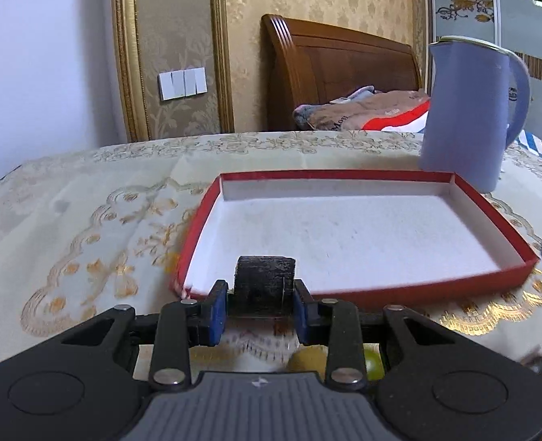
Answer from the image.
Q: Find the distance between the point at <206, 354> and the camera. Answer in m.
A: roughly 0.189 m
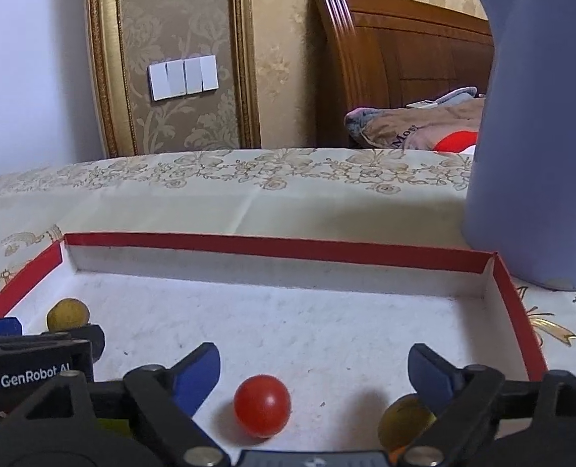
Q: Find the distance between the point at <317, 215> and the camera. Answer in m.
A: roughly 0.342 m
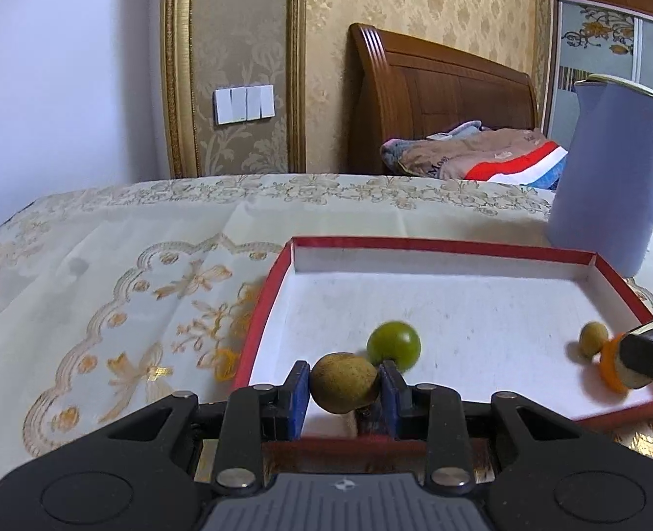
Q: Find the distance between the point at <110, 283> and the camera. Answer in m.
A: roughly 0.321 m
